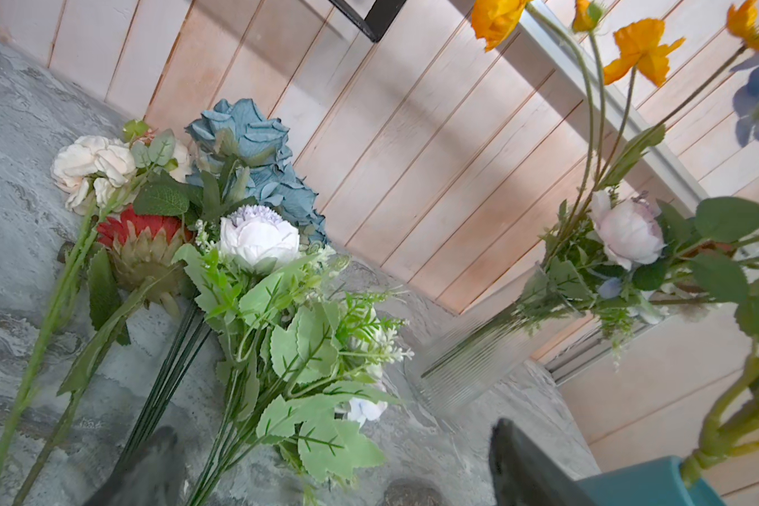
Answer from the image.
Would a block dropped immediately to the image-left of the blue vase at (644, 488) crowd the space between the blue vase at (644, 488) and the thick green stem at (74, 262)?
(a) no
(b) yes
b
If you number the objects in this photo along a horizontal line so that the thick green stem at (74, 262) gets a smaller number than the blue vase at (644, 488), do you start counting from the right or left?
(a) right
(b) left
b
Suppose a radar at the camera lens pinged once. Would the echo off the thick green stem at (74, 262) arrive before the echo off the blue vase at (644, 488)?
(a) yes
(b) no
b
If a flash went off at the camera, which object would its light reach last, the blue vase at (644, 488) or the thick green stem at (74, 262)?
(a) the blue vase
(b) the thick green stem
b
